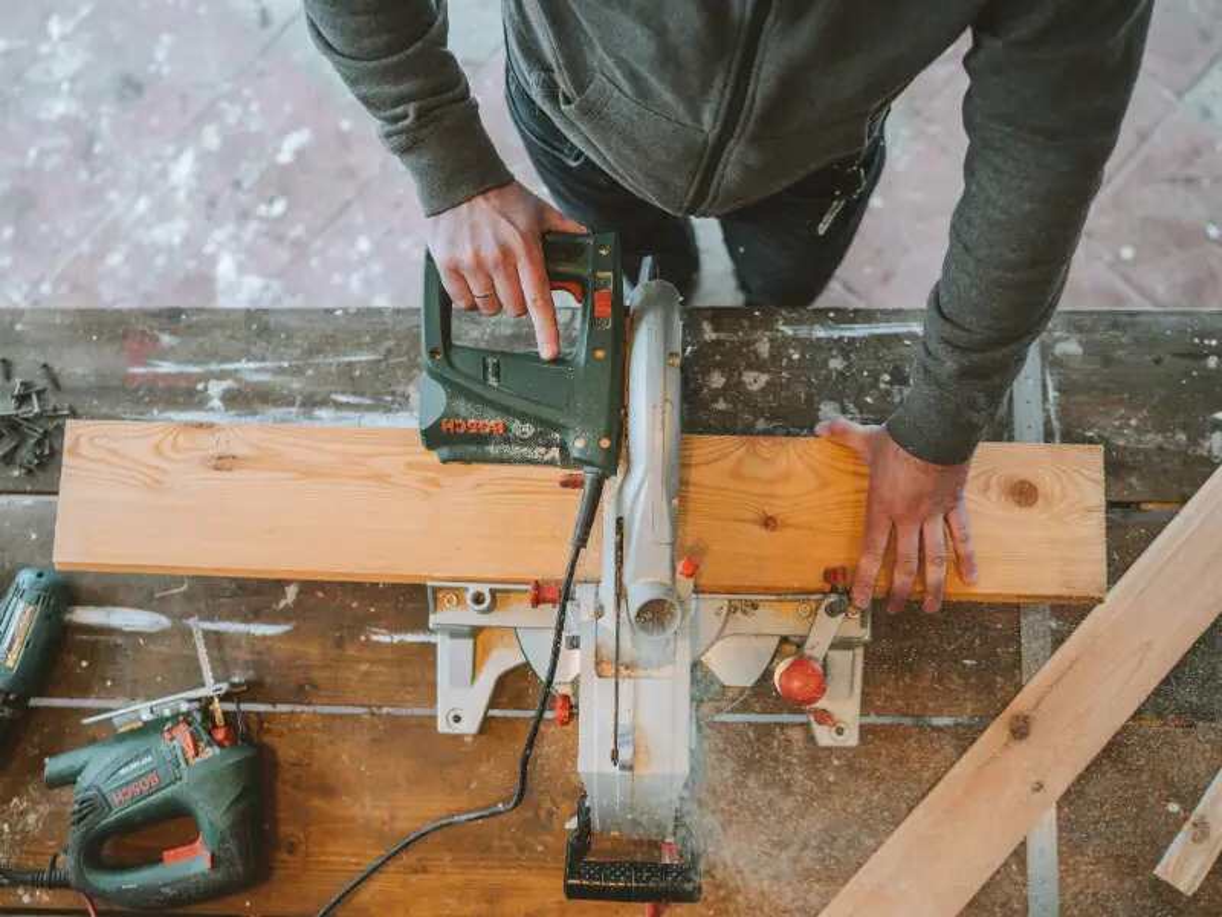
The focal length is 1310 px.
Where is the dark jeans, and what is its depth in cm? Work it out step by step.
Pixel: (747, 230)
Endpoints: (539, 174), (848, 245)
Span in the image = √((848 - 539)² + (245 - 174)²) = 317 px
Actual span ≈ 31.8 cm
Distance from the camera = focal length × actual span / span in the image = 1310 × 31.8 / 317 = 131.4 cm
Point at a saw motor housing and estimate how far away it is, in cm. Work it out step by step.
Pixel: (530, 382)
Endpoints: (442, 459), (622, 291)
Span in the image = √((622 - 442)² + (459 - 291)²) = 246 px
Actual span ≈ 21.1 cm
Distance from the camera = focal length × actual span / span in the image = 1310 × 21.1 / 246 = 112.4 cm
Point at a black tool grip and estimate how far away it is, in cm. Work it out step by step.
Pixel: (623, 873)
Endpoints: (564, 858), (700, 891)
Span in the image = √((700 - 564)² + (891 - 858)²) = 140 px
Actual span ≈ 12.1 cm
Distance from the camera = focal length × actual span / span in the image = 1310 × 12.1 / 140 = 113.2 cm
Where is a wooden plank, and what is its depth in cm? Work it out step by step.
Pixel: (529, 514)
Endpoints: (63, 499), (1102, 521)
Span in the image = √((1102 - 63)² + (521 - 499)²) = 1039 px
Actual span ≈ 99.7 cm
Distance from the camera = focal length × actual span / span in the image = 1310 × 99.7 / 1039 = 125.7 cm
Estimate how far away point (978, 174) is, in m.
1.000
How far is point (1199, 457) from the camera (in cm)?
138.5
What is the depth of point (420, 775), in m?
1.346
